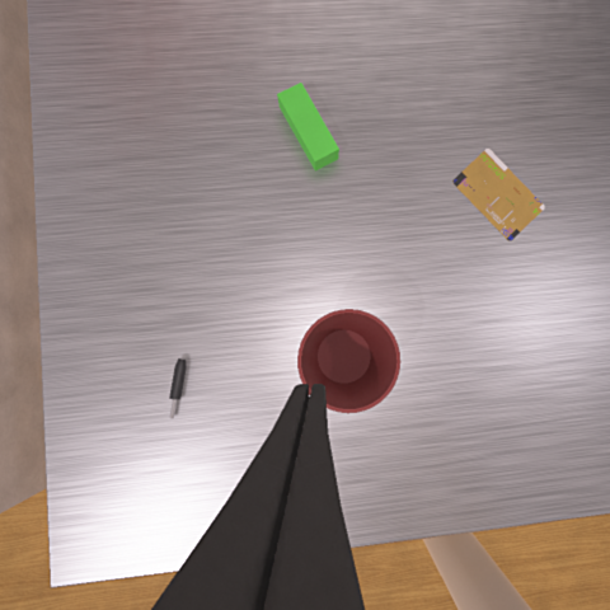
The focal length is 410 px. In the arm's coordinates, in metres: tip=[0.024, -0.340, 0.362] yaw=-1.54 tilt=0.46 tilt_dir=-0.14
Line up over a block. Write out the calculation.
Block: at (308, 126)
Going straight down, the gripper lands at: (319, 351)
Error right in the image ≈ -0.010 m
Error up in the image ≈ 0.213 m
Image right, in the arm's axes = (cos(yaw), sin(yaw)) = (cos(-1.54), sin(-1.54)) = (0.031, -1.000)
Image up, in the arm's axes = (-sin(yaw), cos(yaw)) = (1.000, 0.031)
Move = error right × image right + error up × image up = -0.010 × (0.031, -1.000) + 0.213 × (1.000, 0.031) = (0.213, 0.017) m
Goal = tip + move = (0.024, -0.340) + (0.213, 0.017) = (0.237, -0.323) m
Distance to move = √(0.213² + 0.017²) = 0.214 m
Already lined up (within 0.02 m)? 0.214 ≥ 0.02, so no
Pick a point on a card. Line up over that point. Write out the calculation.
Card: at (498, 195)
Going straight down, the gripper lands at: (319, 351)
Error right in the image ≈ 0.184 m
Error up in the image ≈ 0.157 m
Image right, in the arm's axes = (cos(yaw), sin(yaw)) = (cos(-1.54), sin(-1.54)) = (0.031, -1.000)
Image up, in the arm's axes = (-sin(yaw), cos(yaw)) = (1.000, 0.031)
Move = error right × image right + error up × image up = 0.184 × (0.031, -1.000) + 0.157 × (1.000, 0.031) = (0.163, -0.179) m
Goal = tip + move = (0.024, -0.340) + (0.163, -0.179) = (0.187, -0.519) m
Distance to move = √(0.163² + (-0.179)²) = 0.242 m
Already lined up (within 0.02 m)? 0.242 ≥ 0.02, so no
